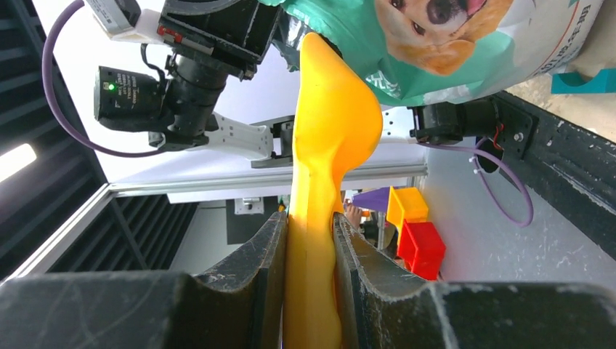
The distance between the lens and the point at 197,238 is 389.3 cm.
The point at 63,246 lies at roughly 72.1 cm from the camera.
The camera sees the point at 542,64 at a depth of 31.5 cm.
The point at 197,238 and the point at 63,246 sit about 333.9 cm from each other.
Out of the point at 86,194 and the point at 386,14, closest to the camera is the point at 386,14.
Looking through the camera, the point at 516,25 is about 25.6 cm away.
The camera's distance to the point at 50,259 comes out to 68.9 cm.
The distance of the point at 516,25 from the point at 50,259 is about 91.7 cm.
